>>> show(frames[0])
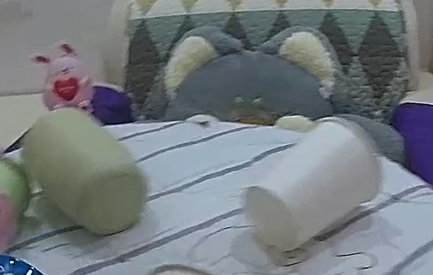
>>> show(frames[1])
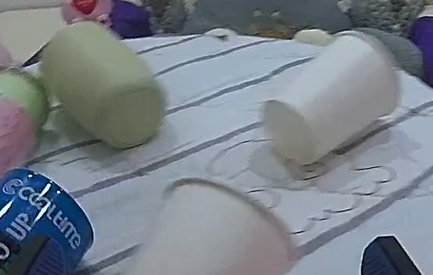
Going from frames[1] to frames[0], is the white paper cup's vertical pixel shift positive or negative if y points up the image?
Negative.
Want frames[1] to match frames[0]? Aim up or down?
Up.
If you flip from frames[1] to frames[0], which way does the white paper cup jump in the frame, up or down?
Down.
